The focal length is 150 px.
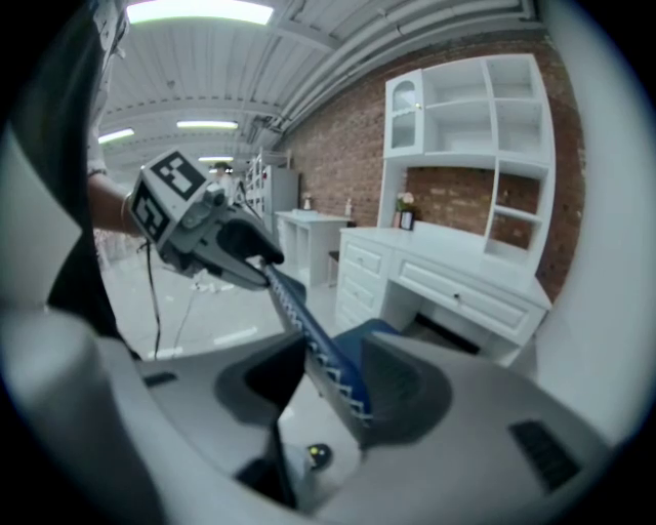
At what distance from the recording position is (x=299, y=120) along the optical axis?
2.341 m

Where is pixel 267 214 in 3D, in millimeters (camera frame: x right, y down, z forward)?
(-1283, -828, 2718)

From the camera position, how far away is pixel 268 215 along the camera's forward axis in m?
2.679

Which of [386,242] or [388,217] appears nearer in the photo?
[386,242]

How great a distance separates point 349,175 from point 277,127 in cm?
239.9

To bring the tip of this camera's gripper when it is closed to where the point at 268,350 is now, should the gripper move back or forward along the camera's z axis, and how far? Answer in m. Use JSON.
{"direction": "back", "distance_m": 0.035}

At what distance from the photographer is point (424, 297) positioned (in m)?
1.151

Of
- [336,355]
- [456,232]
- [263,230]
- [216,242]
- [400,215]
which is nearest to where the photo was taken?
[336,355]

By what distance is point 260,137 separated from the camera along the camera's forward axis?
3.050 m

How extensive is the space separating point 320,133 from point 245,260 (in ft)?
8.637

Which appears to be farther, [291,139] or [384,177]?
[291,139]

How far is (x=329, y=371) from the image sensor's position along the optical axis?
0.316 ft

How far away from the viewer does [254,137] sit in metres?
3.101

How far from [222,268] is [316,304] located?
1.359m

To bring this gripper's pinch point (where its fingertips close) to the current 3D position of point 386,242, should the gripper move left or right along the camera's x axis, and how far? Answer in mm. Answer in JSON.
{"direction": "right", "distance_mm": 256}

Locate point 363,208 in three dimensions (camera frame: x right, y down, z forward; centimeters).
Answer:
(31.5, -54.4, 161.7)

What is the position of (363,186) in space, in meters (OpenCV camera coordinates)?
(0.312, -0.783, 1.558)

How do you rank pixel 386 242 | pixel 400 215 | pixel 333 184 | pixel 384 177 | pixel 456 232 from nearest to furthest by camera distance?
pixel 386 242 < pixel 456 232 < pixel 384 177 < pixel 400 215 < pixel 333 184

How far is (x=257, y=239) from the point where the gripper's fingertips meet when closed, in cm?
17.5

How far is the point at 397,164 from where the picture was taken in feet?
3.405

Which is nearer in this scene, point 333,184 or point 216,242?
point 216,242

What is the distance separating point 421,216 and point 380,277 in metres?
0.735

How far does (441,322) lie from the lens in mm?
1047

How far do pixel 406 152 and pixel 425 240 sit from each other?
22.62 inches

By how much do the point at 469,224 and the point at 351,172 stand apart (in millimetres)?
1341

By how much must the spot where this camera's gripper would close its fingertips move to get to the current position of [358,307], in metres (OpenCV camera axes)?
(0.156, 0.253, 0.825)

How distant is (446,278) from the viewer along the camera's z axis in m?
0.485
